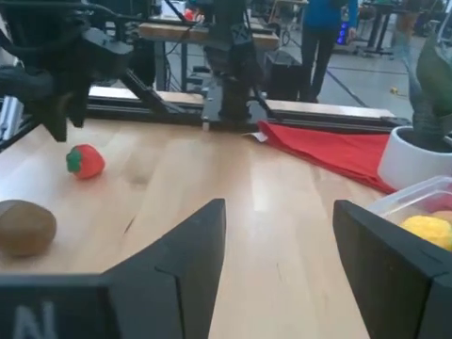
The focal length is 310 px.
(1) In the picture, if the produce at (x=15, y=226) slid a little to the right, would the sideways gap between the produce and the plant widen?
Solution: No
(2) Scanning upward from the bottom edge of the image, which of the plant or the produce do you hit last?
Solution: The plant
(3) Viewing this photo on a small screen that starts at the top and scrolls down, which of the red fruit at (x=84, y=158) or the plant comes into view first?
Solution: The plant
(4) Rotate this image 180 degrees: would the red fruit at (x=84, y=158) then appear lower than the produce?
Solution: Yes
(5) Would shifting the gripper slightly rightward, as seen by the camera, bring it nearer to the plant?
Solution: Yes
